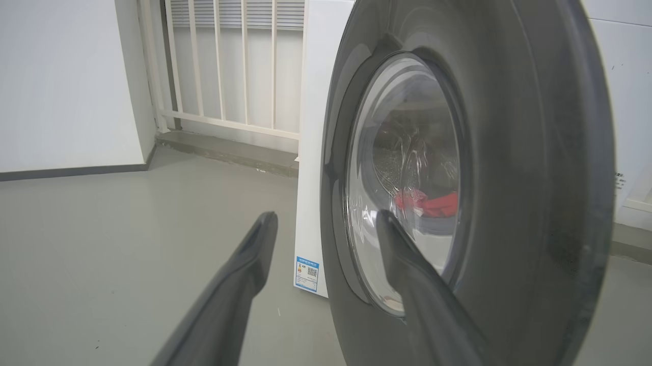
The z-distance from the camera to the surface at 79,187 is 1.24 m.
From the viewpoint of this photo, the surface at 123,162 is 1.41 m away.
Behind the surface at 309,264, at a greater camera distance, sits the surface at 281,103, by 0.70 m.
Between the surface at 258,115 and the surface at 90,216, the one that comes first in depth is the surface at 90,216.
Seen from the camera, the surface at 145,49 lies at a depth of 1.38 m.
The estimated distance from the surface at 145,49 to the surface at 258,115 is 0.77 m.
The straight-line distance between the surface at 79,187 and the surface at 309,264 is 1.40 m.
